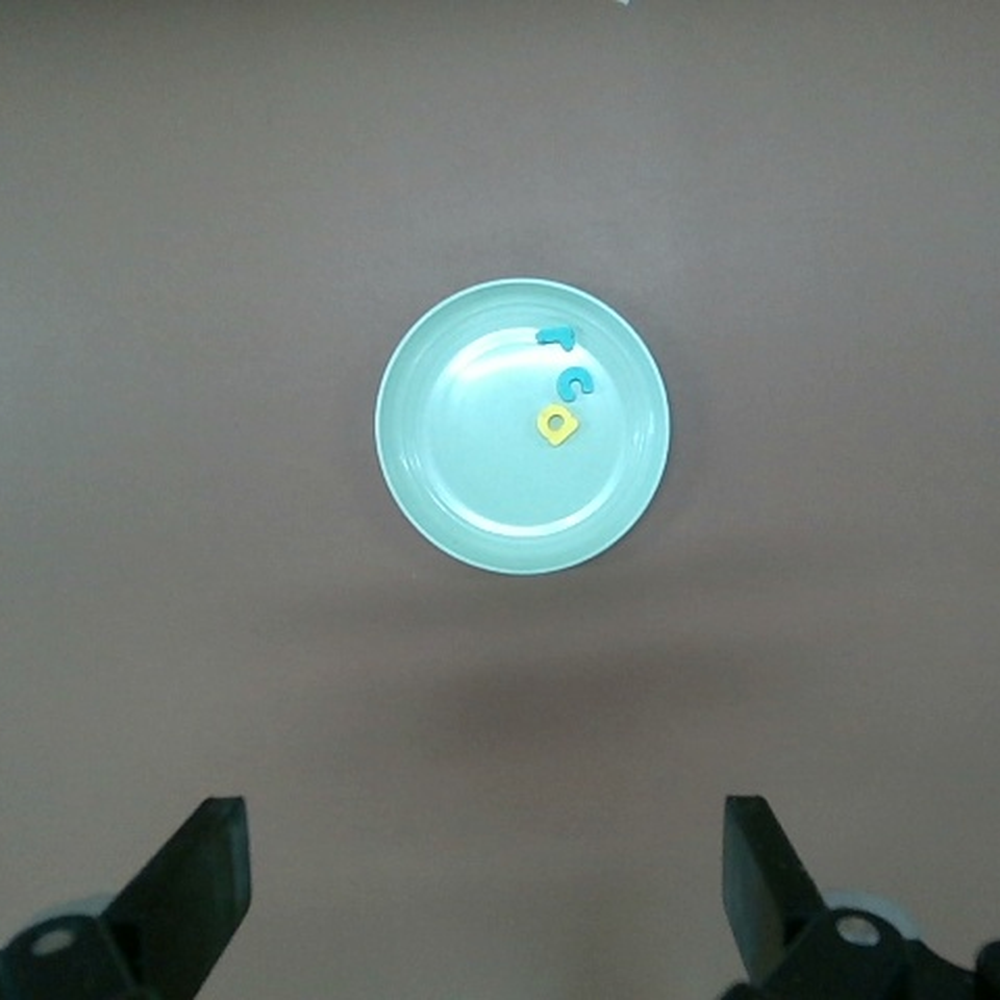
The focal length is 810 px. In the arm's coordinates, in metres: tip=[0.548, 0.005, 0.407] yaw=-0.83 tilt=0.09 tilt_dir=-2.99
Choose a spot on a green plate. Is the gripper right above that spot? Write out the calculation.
Green plate: at (440, 469)
Spot straight below the gripper: (554, 503)
Gap right in the picture ≈ -0.079 m
Gap up in the picture ≈ 0.025 m
Picture right, in the arm's axes = (cos(yaw), sin(yaw)) = (cos(-0.83), sin(-0.83)) = (0.675, -0.738)
Picture up, in the arm's axes = (-sin(yaw), cos(yaw)) = (0.738, 0.675)
Move = gap right · picture right + gap up · picture up = -0.079 · (0.675, -0.738) + 0.025 · (0.738, 0.675) = (-0.035, 0.075) m
Goal = tip + move = (0.548, 0.005) + (-0.035, 0.075) = (0.513, 0.080) m
Length of the move = √((-0.035)² + 0.075²) = 0.083 m
Lined up (within 0.02 m)? 0.083 ≥ 0.02, so no
